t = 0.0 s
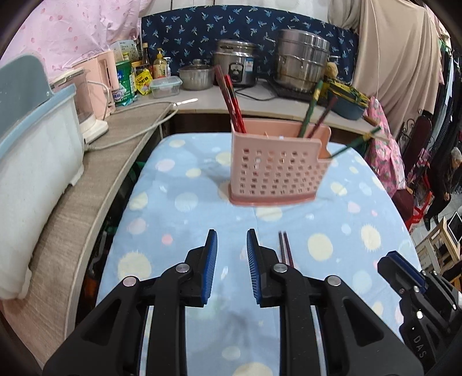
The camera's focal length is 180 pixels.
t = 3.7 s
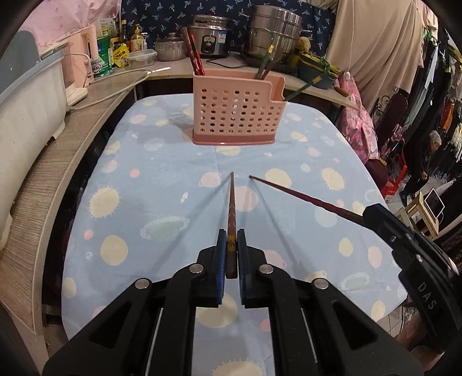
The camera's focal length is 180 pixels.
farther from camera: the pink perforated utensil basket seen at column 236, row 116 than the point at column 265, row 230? Yes.
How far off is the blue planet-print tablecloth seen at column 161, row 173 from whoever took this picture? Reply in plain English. Somewhere near 29.7 centimeters.
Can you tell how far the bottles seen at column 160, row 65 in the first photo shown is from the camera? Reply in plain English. I'd say 75.7 centimeters.
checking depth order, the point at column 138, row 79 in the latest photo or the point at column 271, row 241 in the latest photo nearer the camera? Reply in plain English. The point at column 271, row 241 in the latest photo sits closer.
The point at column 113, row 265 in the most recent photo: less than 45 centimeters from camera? Yes.
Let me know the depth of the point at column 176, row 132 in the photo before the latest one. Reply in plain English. Approximately 75.7 centimeters.
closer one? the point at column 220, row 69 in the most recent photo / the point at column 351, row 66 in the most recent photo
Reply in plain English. That would be the point at column 220, row 69 in the most recent photo.
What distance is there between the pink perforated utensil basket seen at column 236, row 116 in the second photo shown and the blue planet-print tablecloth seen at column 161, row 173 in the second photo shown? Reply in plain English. approx 17.4 centimeters
